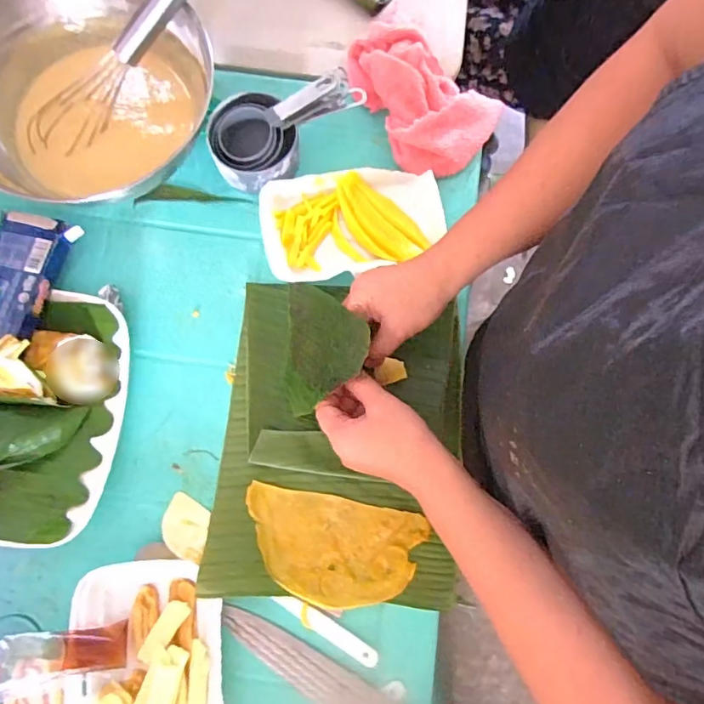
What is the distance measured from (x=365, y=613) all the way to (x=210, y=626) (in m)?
0.14

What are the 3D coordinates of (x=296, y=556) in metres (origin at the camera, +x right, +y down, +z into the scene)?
(-0.052, 0.189, 0.470)

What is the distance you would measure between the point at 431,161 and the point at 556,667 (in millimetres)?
444

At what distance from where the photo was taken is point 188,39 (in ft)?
1.67

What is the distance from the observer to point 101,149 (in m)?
0.53

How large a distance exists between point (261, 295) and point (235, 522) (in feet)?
0.72

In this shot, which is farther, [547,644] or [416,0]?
[416,0]

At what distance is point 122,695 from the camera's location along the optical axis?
1.412 feet

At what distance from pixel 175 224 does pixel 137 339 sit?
0.421 feet

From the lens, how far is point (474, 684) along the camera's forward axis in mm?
1112

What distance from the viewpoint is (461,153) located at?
1.760 ft

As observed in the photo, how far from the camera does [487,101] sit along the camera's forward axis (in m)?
0.56

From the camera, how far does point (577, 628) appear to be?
28.3 cm

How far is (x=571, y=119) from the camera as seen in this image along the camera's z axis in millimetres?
346

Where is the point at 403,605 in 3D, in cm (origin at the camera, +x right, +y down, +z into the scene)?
(4.7, 23.3, 46.7)

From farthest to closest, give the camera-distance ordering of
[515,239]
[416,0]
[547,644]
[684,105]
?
[416,0]
[515,239]
[547,644]
[684,105]

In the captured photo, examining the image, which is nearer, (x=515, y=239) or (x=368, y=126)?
(x=515, y=239)

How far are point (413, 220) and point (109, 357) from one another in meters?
0.34

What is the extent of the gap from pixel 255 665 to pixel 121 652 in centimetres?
11.7

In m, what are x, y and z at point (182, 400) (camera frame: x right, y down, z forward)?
(-0.167, 0.048, 0.501)

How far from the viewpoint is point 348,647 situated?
456 mm

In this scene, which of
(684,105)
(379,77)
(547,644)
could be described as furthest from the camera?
(379,77)

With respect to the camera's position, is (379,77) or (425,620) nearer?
(425,620)
